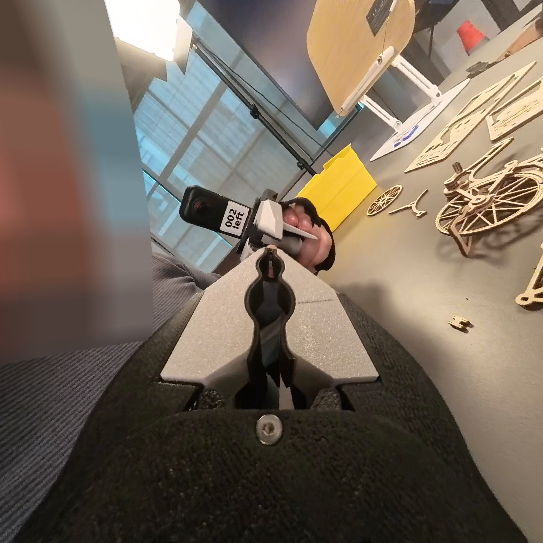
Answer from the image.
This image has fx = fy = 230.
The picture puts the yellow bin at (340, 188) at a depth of 18.5 inches.
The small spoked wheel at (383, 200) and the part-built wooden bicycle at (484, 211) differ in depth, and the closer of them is the part-built wooden bicycle.
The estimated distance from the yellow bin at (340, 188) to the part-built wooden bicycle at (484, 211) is 12.5 inches.
